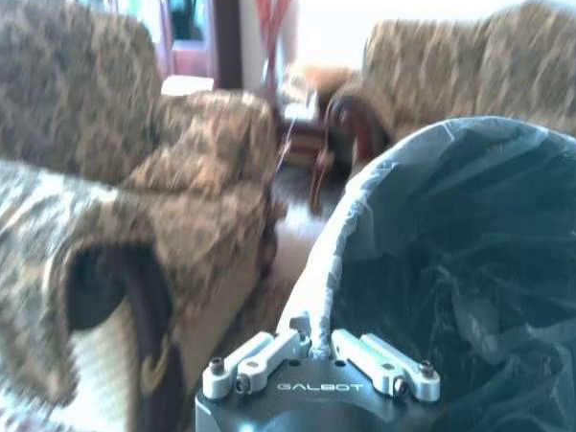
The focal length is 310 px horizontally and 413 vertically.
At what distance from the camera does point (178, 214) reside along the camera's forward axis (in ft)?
3.599

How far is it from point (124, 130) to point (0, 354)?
90.3 cm

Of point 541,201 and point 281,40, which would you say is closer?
point 541,201

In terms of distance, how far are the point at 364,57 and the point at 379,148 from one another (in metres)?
0.786

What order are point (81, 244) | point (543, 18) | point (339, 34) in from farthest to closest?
point (339, 34)
point (543, 18)
point (81, 244)

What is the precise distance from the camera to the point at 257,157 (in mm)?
1361

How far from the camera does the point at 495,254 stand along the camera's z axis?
245mm

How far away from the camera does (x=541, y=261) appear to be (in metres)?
0.231

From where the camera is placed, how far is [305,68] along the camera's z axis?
223.7 centimetres

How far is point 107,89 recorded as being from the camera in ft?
4.284

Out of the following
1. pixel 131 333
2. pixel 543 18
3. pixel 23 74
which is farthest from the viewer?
pixel 543 18

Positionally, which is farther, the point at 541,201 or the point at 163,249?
the point at 163,249

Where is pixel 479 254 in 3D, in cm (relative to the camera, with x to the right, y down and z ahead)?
(15.7, 2.4, 25.0)

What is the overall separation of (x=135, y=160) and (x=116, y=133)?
0.118m

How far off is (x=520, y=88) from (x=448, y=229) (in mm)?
2208

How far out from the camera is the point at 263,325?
140.1 cm

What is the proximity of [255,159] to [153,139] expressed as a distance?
1.725 feet

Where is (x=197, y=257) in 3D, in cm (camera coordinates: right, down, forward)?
(-27.6, 9.4, 95.6)

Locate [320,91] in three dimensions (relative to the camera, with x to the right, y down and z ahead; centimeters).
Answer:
(21.6, -62.1, 206.5)

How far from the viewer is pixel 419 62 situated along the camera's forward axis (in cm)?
207.5

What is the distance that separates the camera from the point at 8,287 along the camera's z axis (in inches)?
23.10

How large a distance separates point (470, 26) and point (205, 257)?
2037mm

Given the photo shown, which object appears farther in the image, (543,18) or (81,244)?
(543,18)
